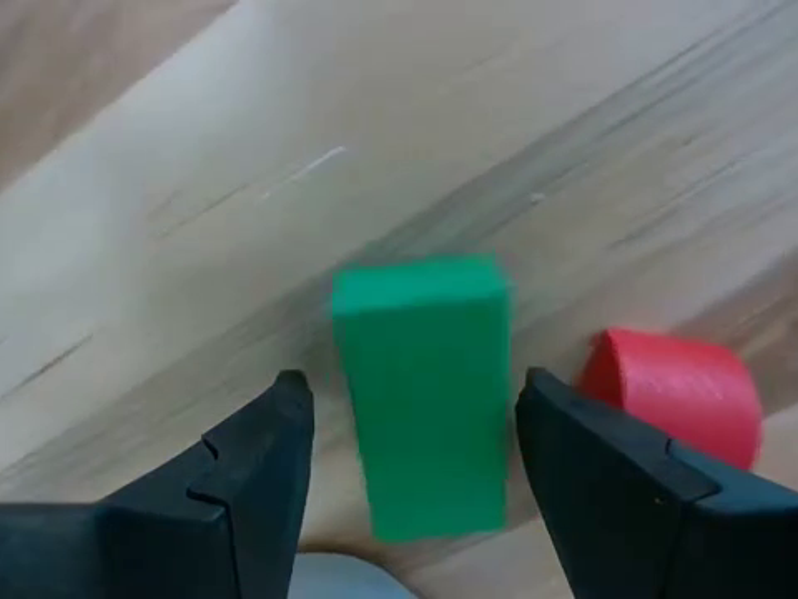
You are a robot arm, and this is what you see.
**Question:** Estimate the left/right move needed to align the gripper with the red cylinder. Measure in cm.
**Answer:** 4.9cm right

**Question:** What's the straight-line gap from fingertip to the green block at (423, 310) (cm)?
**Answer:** 2.8cm

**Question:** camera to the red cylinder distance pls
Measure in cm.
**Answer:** 10.0cm

